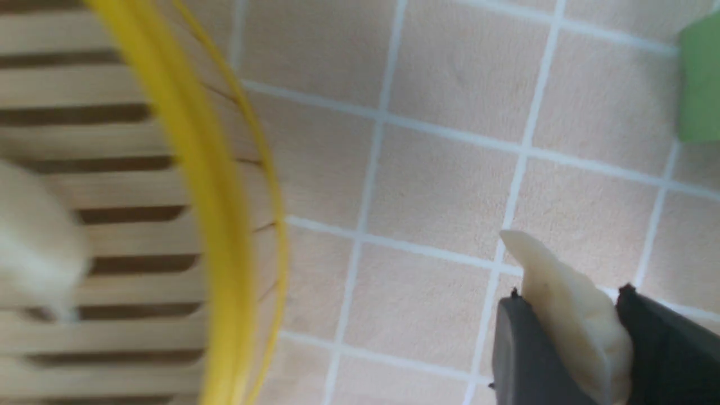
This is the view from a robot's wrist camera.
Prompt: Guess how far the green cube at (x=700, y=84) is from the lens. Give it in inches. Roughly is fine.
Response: 6

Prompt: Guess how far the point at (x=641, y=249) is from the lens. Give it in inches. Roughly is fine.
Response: 7

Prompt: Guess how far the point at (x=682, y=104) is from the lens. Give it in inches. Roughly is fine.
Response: 6

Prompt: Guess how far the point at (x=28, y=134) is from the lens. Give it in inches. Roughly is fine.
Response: 5

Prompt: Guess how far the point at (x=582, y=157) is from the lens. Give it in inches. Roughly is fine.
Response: 6

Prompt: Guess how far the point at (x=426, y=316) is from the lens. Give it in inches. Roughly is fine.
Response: 7

